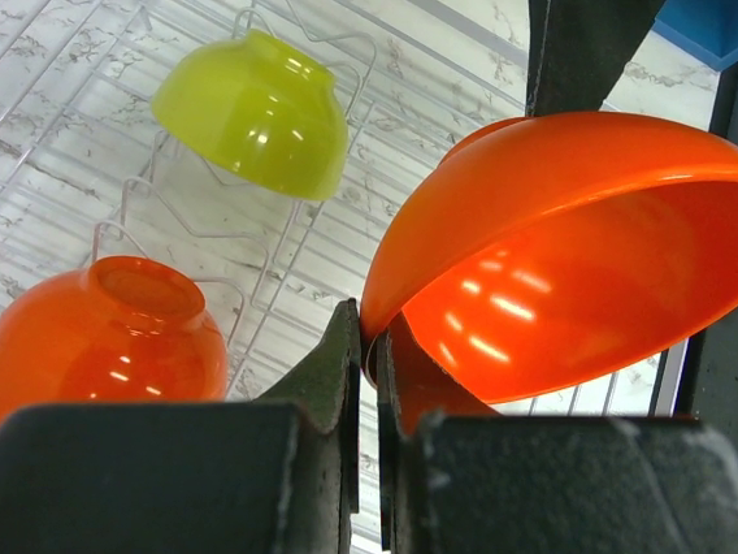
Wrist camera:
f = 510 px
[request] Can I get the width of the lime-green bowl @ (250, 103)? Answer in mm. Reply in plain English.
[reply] The lime-green bowl @ (250, 103) has a width of 98 mm.
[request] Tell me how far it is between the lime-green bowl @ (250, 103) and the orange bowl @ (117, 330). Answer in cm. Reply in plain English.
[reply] In the real scene, the lime-green bowl @ (250, 103) and the orange bowl @ (117, 330) are separated by 11.9 cm, point to point.
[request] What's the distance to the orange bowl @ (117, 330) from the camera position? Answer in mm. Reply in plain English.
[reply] The orange bowl @ (117, 330) lies at roughly 207 mm from the camera.
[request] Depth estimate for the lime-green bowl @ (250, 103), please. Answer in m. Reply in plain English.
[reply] Measured from the camera, the lime-green bowl @ (250, 103) is 0.245 m away.
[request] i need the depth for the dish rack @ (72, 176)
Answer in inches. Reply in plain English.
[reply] The z-distance from the camera to the dish rack @ (72, 176) is 12.8 in.
